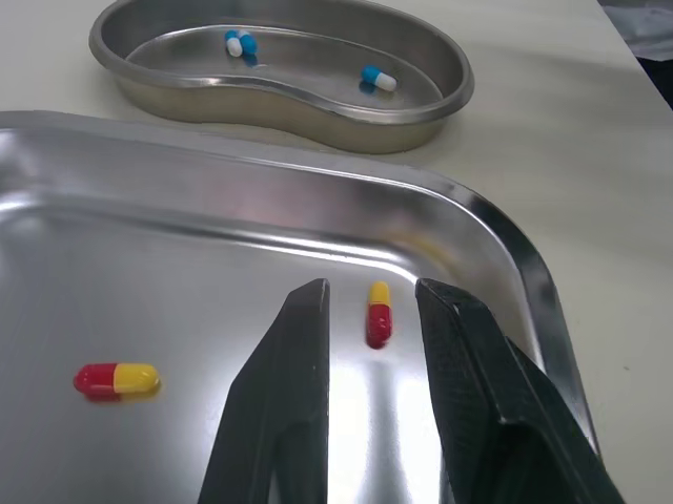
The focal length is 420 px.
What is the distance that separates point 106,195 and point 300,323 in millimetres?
101

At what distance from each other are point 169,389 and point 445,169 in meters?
0.14

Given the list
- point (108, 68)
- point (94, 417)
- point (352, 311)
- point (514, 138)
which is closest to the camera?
point (94, 417)

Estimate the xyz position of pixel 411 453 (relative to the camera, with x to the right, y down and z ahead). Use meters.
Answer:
(0.019, 0.053, 0.110)

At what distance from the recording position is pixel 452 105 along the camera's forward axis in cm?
18.1

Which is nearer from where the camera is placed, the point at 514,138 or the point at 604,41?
the point at 514,138

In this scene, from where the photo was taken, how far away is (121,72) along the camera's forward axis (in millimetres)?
167

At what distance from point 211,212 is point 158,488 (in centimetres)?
8.3

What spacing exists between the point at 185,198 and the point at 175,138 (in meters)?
0.02

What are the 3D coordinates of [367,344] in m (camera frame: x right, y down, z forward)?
(0.008, 0.029, 0.128)

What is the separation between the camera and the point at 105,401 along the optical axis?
10.9 centimetres

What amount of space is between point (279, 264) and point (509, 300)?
0.244 feet

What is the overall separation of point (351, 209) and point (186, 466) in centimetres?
8.9

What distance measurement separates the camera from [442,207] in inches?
5.40

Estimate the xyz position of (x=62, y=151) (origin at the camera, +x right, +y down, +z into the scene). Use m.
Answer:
(-0.093, -0.034, 0.137)

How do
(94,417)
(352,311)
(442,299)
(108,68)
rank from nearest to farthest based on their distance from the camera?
(442,299)
(94,417)
(352,311)
(108,68)

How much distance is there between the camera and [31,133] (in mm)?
136

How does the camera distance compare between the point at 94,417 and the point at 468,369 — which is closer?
the point at 468,369

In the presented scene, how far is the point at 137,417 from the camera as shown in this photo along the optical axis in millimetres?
108

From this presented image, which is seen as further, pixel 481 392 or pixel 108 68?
pixel 108 68

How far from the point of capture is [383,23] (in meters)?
0.23

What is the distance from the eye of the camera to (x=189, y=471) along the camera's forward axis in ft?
0.33

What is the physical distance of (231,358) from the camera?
121 mm
